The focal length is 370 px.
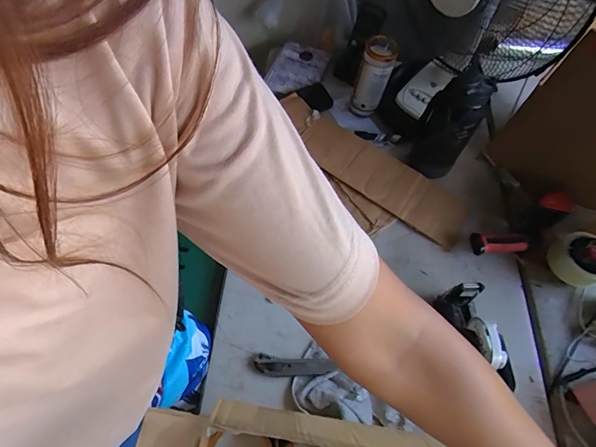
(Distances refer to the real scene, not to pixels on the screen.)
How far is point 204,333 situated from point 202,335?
13 mm

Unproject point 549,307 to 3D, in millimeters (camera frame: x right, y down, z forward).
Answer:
(514, 172, 795)

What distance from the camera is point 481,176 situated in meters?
0.940

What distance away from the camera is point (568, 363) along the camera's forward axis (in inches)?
28.56

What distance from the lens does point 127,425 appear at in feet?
1.236

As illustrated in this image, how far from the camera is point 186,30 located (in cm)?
15.7

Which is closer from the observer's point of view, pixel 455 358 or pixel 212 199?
pixel 212 199

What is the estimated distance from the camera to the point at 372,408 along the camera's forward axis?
639mm

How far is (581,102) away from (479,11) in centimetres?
28.3

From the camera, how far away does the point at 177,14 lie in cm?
15.5

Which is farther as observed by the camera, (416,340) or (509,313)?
(509,313)

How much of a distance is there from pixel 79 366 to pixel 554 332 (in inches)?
33.25

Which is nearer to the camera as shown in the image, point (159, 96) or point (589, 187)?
point (159, 96)

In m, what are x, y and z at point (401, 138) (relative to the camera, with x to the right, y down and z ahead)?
(0.245, -0.202, 0.903)

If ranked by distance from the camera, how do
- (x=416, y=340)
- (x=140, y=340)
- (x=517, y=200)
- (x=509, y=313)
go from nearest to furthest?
(x=416, y=340), (x=140, y=340), (x=509, y=313), (x=517, y=200)

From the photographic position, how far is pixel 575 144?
821 millimetres

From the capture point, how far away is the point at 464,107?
2.316ft

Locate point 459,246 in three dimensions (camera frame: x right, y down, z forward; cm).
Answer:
(34.1, 4.9, 81.1)

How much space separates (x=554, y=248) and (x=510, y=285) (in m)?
0.124

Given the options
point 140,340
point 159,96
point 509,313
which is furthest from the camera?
point 509,313

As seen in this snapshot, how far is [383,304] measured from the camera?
0.236 m

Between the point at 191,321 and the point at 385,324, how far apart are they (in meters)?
0.461

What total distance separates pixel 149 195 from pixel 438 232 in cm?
74.1
